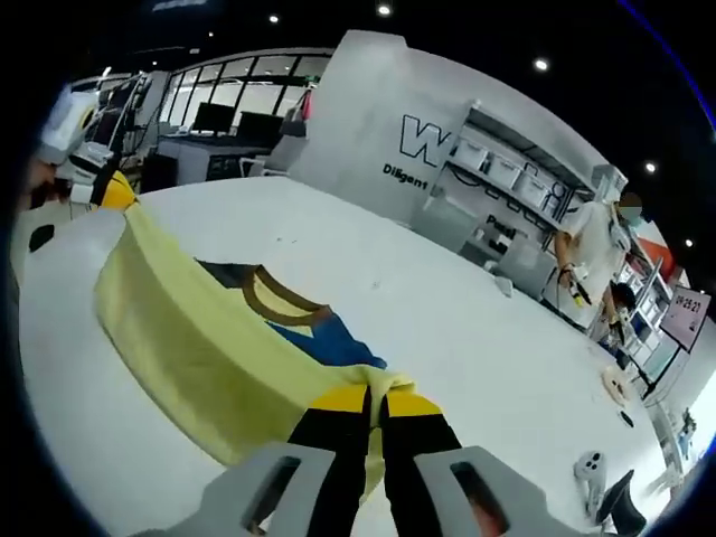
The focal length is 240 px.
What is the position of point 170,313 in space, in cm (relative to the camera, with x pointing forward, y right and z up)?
(13.1, -15.4, -2.6)

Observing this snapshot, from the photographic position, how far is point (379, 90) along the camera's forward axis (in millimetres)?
2057

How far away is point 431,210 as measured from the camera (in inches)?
73.18

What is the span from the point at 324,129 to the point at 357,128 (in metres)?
0.381

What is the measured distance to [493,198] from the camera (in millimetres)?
2294

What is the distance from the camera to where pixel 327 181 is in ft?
8.521

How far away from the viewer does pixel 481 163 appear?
1718mm

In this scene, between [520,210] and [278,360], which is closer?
[278,360]

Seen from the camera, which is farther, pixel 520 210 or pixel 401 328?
pixel 520 210

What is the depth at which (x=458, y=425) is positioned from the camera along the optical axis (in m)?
0.247

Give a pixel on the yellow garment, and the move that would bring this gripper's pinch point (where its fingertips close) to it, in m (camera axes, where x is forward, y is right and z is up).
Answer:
(190, 324), offset (0.003, -0.141, 0.023)

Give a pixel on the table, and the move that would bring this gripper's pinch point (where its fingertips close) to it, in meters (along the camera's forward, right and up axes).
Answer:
[482, 324], offset (0.384, 0.253, -0.051)

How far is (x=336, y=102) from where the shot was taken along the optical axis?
2155 millimetres

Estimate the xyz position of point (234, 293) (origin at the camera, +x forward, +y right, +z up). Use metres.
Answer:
(0.290, -0.191, -0.019)

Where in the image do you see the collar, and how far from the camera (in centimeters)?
(274, 299), 31.6 centimeters

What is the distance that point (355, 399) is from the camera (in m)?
0.091

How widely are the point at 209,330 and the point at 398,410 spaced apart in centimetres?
13.0

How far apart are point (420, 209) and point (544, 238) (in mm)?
1720

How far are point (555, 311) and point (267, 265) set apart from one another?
4.241 feet

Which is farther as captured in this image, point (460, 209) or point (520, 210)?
point (520, 210)
